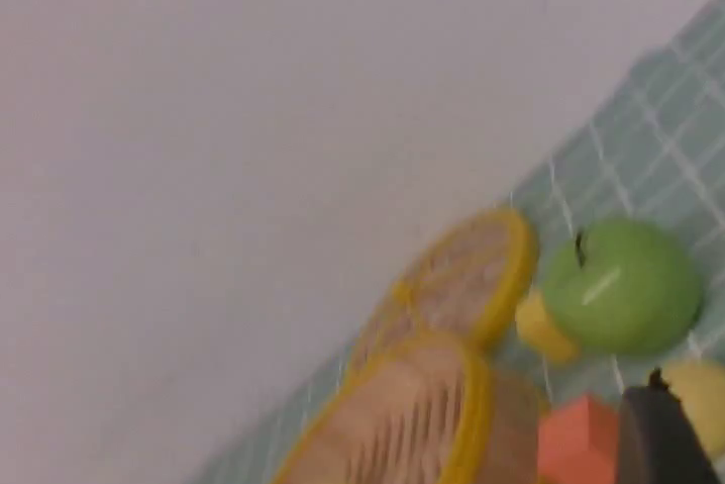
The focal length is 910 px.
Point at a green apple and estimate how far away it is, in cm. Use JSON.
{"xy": [620, 283], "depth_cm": 48.0}
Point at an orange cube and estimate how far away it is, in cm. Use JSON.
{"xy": [580, 426], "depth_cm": 45.8}
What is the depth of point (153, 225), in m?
0.84
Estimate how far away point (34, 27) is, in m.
0.74
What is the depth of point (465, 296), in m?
0.74
